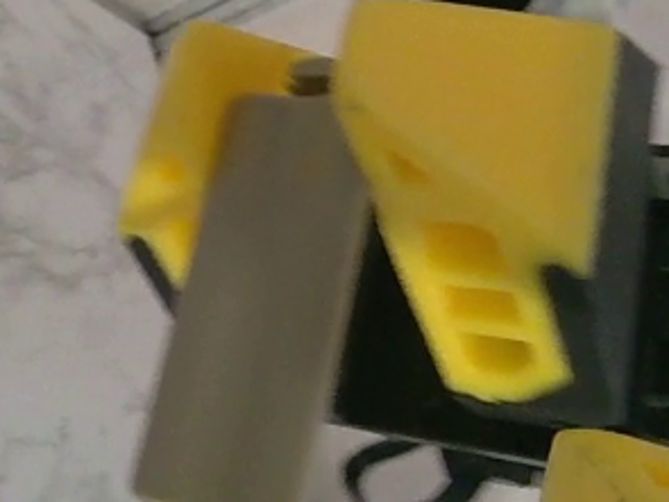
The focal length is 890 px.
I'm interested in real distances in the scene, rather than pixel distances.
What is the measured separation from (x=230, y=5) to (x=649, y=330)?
752 mm

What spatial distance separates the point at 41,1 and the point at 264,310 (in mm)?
600

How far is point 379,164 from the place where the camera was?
10.7 centimetres

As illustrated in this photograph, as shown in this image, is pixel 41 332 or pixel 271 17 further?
pixel 271 17

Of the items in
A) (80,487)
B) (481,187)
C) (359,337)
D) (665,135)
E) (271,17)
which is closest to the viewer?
(481,187)

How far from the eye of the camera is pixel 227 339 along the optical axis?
110 millimetres

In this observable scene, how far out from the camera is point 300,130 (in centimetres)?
11.5

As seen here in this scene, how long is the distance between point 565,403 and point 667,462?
1.81 inches

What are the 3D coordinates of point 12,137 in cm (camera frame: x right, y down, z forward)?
(-20.2, -7.1, 53.8)

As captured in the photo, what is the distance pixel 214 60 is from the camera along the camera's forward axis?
0.119 meters

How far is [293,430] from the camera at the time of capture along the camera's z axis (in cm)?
10.4

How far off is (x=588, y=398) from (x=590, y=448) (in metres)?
0.043

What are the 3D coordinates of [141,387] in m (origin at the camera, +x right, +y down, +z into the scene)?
(-0.127, 0.089, 0.582)

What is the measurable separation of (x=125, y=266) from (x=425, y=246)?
1.730ft

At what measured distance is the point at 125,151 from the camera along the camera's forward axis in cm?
68.3

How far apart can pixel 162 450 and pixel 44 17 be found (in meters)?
0.593

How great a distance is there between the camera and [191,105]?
4.60 inches

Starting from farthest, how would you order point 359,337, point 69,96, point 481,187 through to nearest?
point 69,96, point 359,337, point 481,187

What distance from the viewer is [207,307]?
112 millimetres

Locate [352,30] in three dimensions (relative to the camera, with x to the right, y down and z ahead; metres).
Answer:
(0.002, -0.026, 0.103)

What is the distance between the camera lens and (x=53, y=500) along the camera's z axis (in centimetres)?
45.8

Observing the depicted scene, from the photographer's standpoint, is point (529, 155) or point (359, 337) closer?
point (529, 155)

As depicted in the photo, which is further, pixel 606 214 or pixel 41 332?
pixel 41 332
